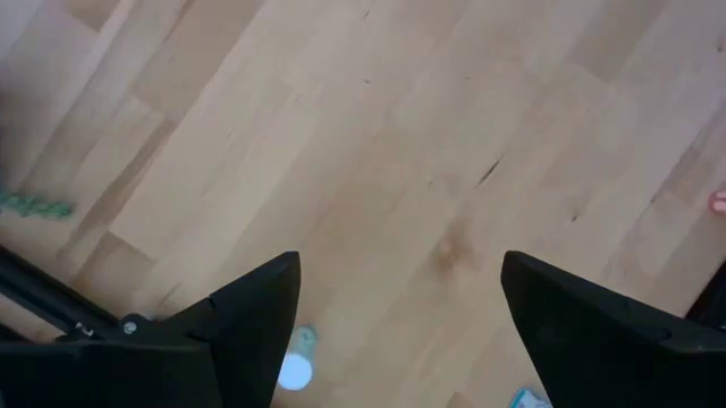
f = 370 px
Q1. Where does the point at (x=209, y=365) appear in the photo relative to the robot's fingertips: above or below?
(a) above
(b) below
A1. b

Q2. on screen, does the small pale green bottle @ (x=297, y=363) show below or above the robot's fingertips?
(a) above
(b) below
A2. b

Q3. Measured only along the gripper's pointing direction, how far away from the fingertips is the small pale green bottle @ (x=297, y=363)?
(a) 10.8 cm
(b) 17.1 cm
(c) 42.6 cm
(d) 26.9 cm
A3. a

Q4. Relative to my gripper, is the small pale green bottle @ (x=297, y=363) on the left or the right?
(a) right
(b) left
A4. b

